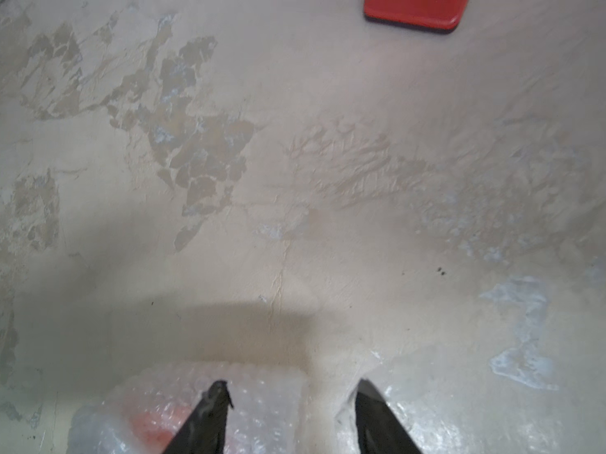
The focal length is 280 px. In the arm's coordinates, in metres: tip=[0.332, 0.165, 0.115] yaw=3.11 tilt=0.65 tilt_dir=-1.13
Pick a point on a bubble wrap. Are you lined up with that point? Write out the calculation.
Bubble wrap: pixel (122, 431)
Spot straight below the gripper: (342, 337)
Error right in the image: about -0.115 m
Error up in the image: about -0.044 m
Image right, in the arm's axes = (cos(yaw), sin(yaw)) = (cos(3.11), sin(3.11)) = (-1.000, 0.032)
Image up, in the arm's axes = (-sin(yaw), cos(yaw)) = (-0.032, -1.000)
Move = error right * image right + error up * image up = -0.115 * (-1.000, 0.032) + (-0.044) * (-0.032, -1.000) = (0.116, 0.040) m
Goal = tip + move = (0.332, 0.165) + (0.116, 0.040) = (0.448, 0.205) m
Distance to move = sqrt(0.116^2 + 0.040^2) = 0.123 m
Lined up (within 0.02 m)? 0.123 >= 0.02, so no
